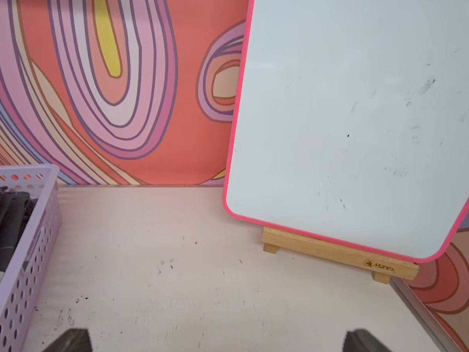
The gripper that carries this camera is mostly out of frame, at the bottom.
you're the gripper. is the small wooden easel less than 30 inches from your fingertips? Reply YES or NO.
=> YES.
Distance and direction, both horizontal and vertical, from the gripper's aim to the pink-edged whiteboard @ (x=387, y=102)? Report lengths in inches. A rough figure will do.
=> Right: 7 inches and up: 2 inches.
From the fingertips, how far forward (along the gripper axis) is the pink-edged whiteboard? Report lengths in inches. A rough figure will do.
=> Approximately 9 inches.
